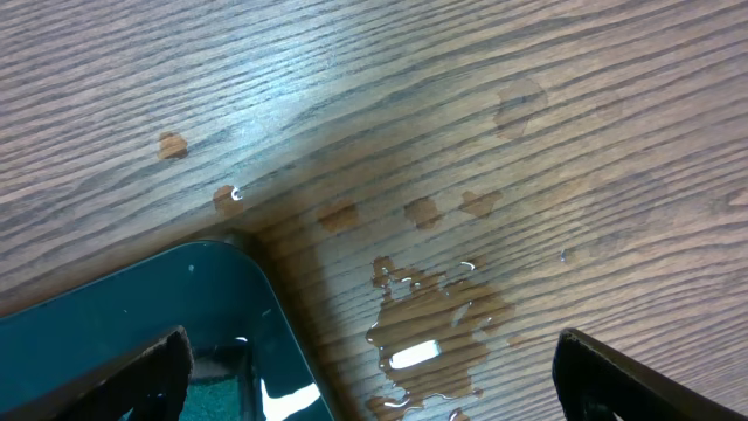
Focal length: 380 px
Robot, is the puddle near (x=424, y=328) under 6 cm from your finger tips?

no

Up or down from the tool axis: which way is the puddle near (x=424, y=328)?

down

